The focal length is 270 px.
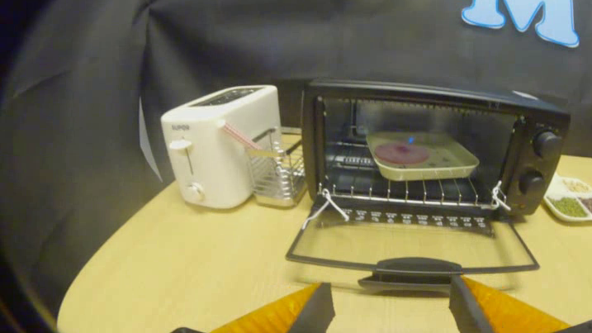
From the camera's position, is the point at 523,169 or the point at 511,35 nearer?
the point at 523,169

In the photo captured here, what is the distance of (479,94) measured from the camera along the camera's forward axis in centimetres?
23.6

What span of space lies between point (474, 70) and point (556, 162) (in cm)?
36.7

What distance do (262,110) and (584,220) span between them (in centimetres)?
60.7

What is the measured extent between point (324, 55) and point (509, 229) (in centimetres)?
56.3

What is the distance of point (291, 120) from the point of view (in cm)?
68.7

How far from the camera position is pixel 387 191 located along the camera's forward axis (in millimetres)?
364

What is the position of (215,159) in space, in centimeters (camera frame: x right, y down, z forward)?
(-12.3, -1.1, 38.8)

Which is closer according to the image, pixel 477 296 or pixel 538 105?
pixel 477 296

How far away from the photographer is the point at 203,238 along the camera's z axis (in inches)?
14.65

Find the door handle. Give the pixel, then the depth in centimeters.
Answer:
(414, 268), 22.0 centimeters

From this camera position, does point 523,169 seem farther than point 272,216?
No

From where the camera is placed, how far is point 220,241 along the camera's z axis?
0.363m

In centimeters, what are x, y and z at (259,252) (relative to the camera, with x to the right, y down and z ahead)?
(-5.4, 12.6, 33.4)

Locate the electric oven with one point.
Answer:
[433,142]

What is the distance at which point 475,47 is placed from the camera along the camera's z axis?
45.0 cm

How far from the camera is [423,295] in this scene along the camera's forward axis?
225 millimetres

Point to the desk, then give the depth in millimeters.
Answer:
(185, 270), 310 millimeters

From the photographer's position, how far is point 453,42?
0.465 meters

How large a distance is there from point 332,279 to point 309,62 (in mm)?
538
